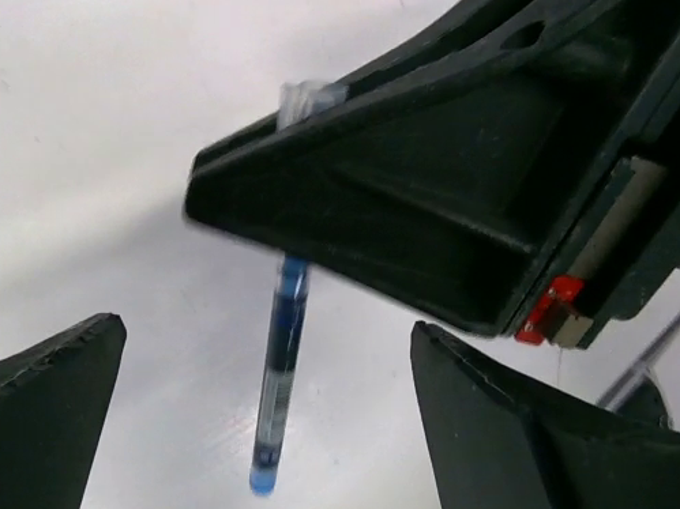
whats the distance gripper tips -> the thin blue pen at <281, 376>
It measures 2.4 cm.
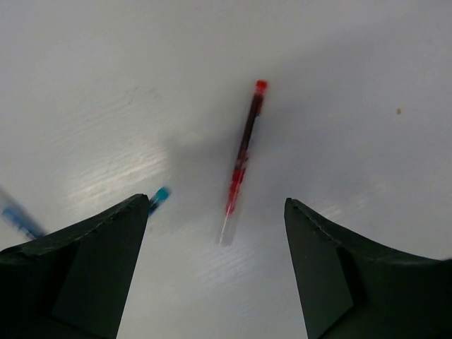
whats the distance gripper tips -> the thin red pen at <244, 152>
It measures 9.0 cm.
